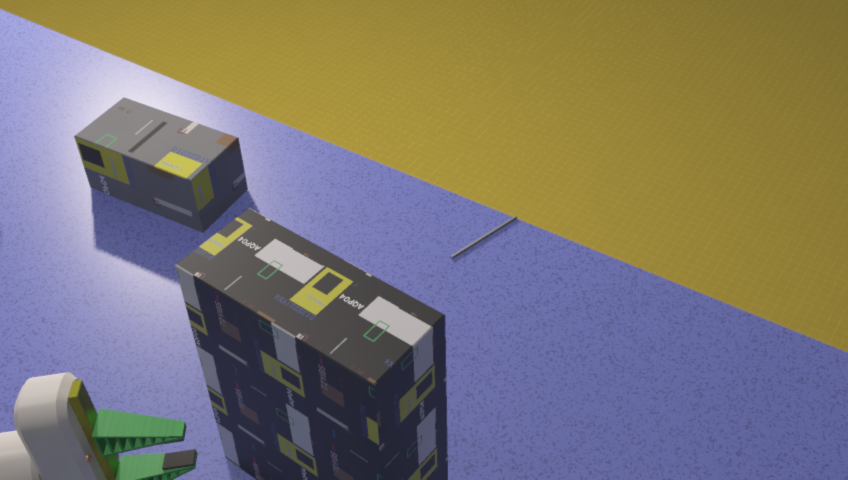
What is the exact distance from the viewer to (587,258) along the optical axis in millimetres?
949

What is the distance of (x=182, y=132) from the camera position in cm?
99.2

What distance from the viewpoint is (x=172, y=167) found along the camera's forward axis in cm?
95.5

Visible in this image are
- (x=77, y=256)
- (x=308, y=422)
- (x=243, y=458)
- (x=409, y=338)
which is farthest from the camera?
(x=77, y=256)

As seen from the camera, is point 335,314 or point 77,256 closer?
point 335,314

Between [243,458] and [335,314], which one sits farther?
[243,458]

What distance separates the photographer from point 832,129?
94.65 inches

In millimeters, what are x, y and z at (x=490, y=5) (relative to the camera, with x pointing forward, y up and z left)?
(2825, 622, -177)

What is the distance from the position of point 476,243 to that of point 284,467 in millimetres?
309

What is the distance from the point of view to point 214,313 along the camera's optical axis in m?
0.665

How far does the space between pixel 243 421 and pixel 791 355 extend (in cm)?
44.2

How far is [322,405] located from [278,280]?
0.264 feet

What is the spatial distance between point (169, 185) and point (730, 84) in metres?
1.874

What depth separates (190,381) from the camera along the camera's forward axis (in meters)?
0.858

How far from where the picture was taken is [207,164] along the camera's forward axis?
0.956 metres

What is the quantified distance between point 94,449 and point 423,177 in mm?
1719

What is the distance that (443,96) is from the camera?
8.312 ft

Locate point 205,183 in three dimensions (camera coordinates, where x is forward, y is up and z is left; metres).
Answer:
(0.962, 0.051, 0.198)

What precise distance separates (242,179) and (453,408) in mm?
328

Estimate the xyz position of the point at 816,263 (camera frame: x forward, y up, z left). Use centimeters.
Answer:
(209.8, -4.6, -77.4)

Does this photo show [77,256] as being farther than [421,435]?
Yes

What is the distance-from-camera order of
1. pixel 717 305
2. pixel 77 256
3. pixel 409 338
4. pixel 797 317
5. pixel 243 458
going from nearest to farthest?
1. pixel 409 338
2. pixel 243 458
3. pixel 717 305
4. pixel 77 256
5. pixel 797 317

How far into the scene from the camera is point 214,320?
2.203 feet
